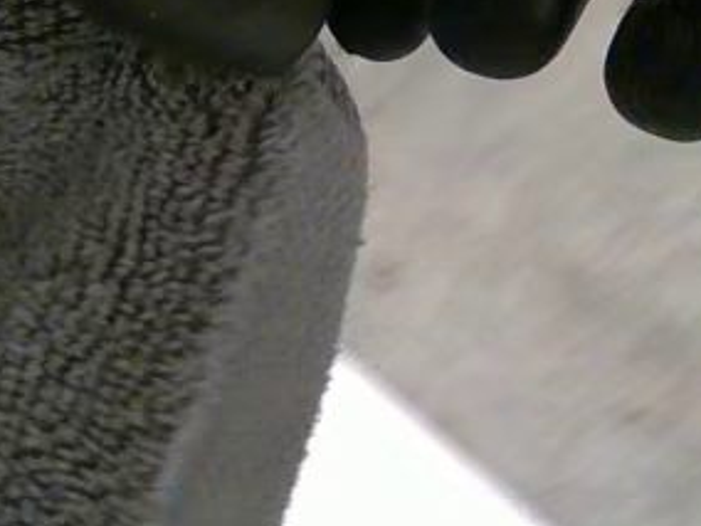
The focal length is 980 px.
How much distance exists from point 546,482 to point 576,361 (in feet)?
0.30

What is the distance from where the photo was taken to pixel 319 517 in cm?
60.2

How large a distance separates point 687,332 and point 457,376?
0.550 ft

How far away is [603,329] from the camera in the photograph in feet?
2.25

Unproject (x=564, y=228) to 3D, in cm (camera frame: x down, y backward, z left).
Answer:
(-2.5, -68.2, -15.0)

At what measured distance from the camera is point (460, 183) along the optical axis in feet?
2.31

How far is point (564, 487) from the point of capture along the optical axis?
71.7 centimetres

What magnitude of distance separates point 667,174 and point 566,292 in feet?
0.36

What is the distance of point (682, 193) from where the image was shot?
647mm

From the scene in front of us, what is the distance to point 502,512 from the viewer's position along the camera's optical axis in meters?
0.71

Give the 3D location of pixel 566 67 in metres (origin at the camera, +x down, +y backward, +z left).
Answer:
(-0.135, -0.661, -0.150)

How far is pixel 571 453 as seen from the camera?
0.71m

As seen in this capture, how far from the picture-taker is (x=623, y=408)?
690mm

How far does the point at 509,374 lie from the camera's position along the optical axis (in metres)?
0.72

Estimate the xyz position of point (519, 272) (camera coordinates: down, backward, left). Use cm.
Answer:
(0.6, -70.0, -12.1)
